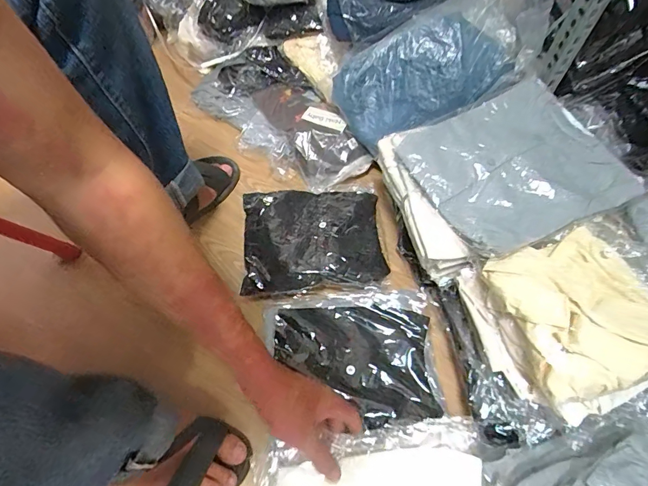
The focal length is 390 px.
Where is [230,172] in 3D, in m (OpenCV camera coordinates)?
(-0.184, -0.139, 0.756)

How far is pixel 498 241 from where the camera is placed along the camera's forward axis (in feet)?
1.624

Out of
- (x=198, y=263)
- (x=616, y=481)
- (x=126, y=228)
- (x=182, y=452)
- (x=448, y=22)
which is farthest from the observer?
(x=448, y=22)

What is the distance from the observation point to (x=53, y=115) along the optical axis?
0.265 metres

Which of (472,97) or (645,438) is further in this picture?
(472,97)

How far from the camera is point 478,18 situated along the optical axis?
69.0 centimetres

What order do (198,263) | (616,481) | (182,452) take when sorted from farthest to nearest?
(182,452) > (616,481) > (198,263)

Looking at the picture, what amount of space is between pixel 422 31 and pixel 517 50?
0.532 feet

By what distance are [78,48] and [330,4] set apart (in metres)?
0.513

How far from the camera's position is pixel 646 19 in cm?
52.9

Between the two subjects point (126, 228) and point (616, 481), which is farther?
point (616, 481)

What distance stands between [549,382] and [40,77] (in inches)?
20.84

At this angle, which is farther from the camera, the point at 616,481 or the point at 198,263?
the point at 616,481

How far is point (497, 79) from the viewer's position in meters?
0.669

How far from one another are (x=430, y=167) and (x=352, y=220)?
0.160m

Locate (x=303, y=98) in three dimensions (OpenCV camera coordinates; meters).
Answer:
(-0.046, -0.316, 0.837)

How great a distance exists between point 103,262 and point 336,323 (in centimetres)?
36.6

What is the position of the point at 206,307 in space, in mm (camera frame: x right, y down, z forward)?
(-110, 59, 365)

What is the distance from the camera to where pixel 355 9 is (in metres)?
0.682

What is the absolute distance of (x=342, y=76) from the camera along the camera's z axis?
0.715 meters

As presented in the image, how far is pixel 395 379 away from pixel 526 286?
224mm

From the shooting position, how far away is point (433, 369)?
0.588 m

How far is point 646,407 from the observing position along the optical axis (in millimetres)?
463
